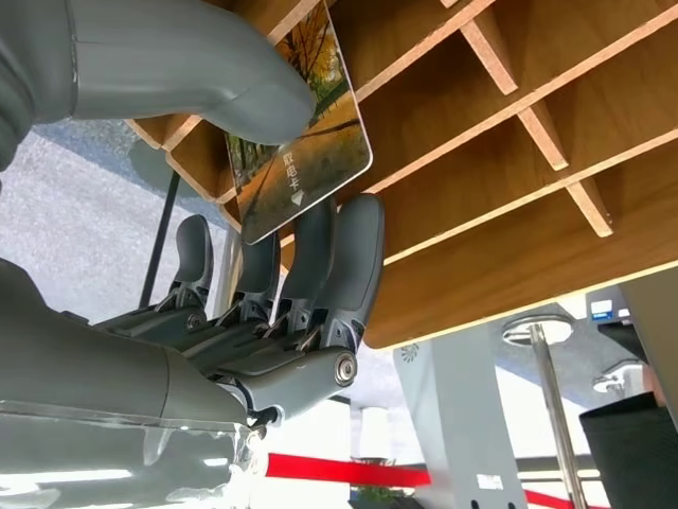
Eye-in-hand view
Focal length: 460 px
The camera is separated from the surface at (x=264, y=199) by 6 inches.
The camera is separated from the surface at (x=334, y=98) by 5 inches.
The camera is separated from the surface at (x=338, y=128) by 5 inches.
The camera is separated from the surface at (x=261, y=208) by 6 inches.
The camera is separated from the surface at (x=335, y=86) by 5 inches.
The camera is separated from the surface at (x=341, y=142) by 5 inches.
